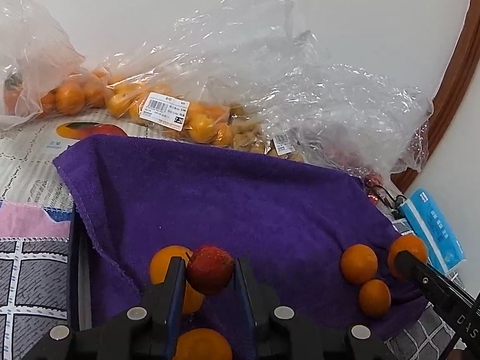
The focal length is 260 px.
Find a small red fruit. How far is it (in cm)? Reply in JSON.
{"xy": [209, 270], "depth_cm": 11.0}
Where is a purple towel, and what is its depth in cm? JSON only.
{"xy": [142, 194], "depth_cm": 20.7}
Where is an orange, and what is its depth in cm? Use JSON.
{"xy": [357, 260], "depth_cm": 20.5}
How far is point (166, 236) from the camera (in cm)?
18.7
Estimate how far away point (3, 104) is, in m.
0.183
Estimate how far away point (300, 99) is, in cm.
30.9
